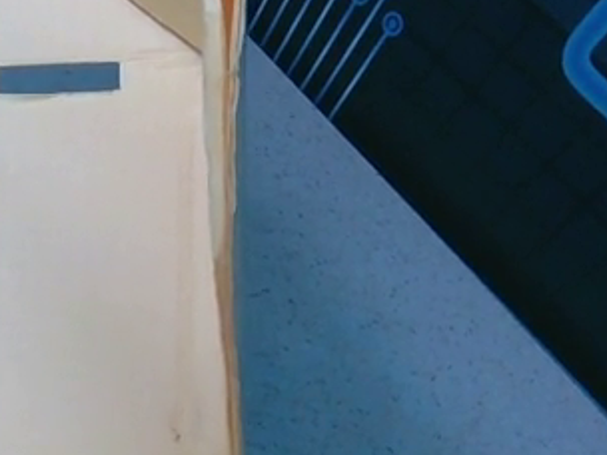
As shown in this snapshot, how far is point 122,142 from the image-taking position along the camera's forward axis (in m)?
0.120

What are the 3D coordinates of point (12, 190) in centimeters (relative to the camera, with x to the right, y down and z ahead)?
(-4.5, -0.6, 11.7)

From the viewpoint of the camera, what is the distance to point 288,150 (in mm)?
603

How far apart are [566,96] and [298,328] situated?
24.5 cm

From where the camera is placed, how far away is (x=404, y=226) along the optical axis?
0.607 metres

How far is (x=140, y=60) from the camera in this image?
124mm

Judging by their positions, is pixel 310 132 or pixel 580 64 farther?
pixel 310 132

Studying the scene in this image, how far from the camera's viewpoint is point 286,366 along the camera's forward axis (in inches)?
18.19

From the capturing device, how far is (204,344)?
0.112m

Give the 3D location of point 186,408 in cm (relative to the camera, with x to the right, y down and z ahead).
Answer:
(-1.7, 2.6, 10.9)

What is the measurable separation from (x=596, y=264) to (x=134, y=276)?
51.6cm

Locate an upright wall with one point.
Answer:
[230, 322]

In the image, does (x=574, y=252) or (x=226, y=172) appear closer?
(x=226, y=172)

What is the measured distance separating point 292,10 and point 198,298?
59.6cm

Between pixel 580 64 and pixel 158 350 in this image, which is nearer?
pixel 158 350

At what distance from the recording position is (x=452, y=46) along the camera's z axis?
0.601 meters

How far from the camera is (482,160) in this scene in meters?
0.609

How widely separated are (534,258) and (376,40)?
20.8 centimetres
